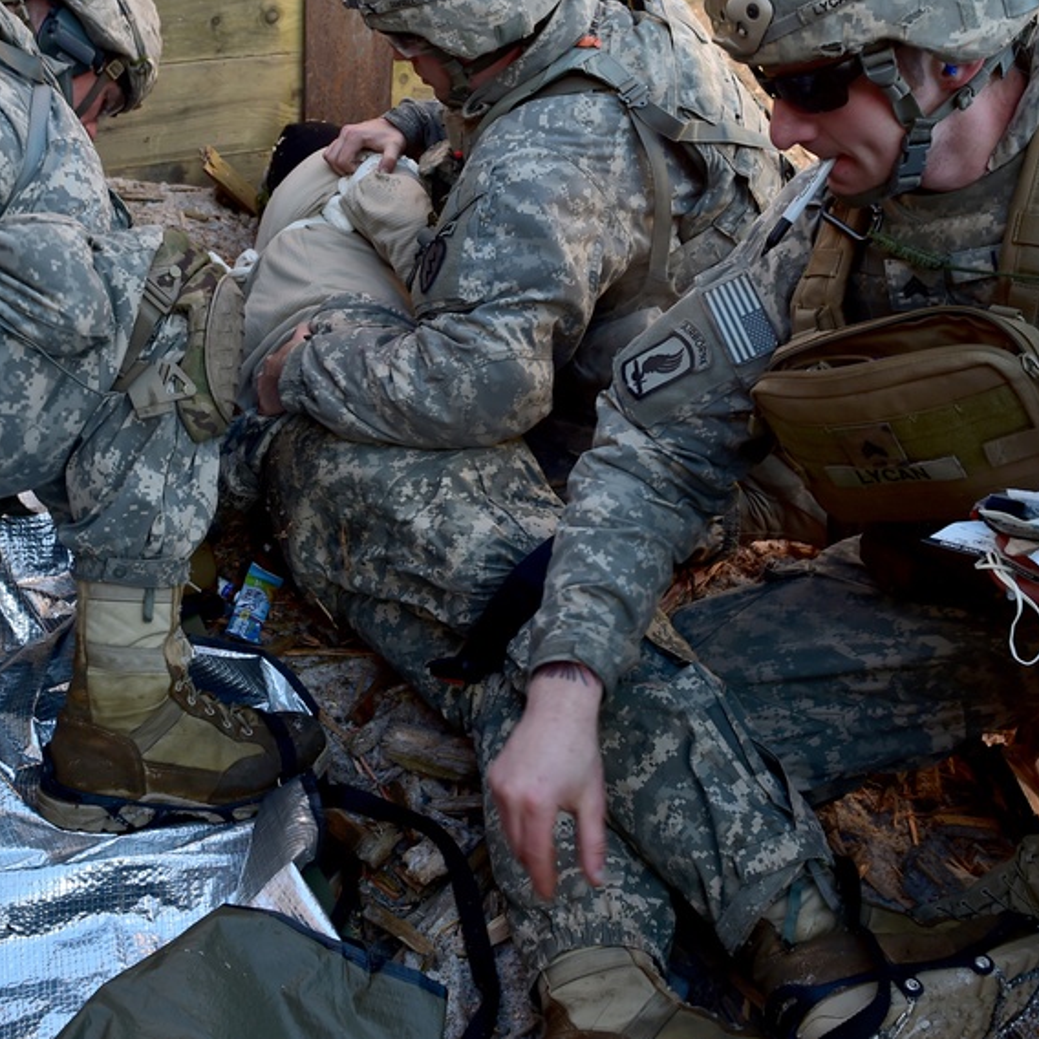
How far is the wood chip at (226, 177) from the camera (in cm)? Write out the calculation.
Edges: (200, 156), (259, 210)
Actual size: about 28.1 cm
Apparent size = sqrt((259 - 200)^2 + (210 - 156)^2) = 80 px
Focal length: about 1410 px
Depth = focal length * actual size / apparent size = 1410 * 28.1 / 80 = 495.3 cm
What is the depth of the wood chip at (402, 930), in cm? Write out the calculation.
Edges: (363, 906), (435, 954)
Actual size: about 15.9 cm
Apparent size = sqrt((435 - 363)^2 + (954 - 906)^2) = 87 px
Depth = focal length * actual size / apparent size = 1410 * 15.9 / 87 = 257.7 cm
